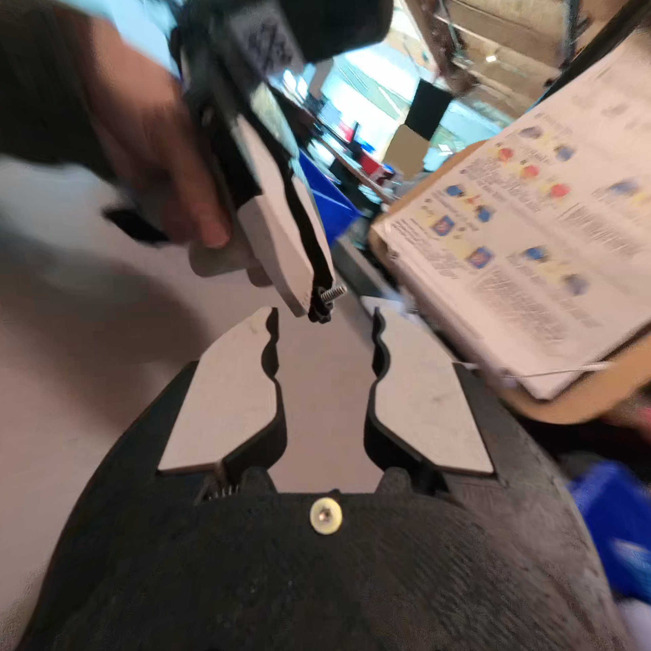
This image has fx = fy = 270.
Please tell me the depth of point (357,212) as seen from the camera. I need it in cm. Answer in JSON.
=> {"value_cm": 44.4}
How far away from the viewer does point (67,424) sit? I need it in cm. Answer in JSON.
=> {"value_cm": 14.2}
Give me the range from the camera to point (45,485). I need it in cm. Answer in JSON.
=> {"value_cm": 12.4}
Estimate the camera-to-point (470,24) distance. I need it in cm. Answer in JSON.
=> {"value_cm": 463.6}
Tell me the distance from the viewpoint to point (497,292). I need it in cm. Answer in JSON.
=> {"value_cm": 32.5}
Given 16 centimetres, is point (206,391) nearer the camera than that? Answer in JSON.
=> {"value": true}
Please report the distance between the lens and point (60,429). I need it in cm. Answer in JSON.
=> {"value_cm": 14.0}
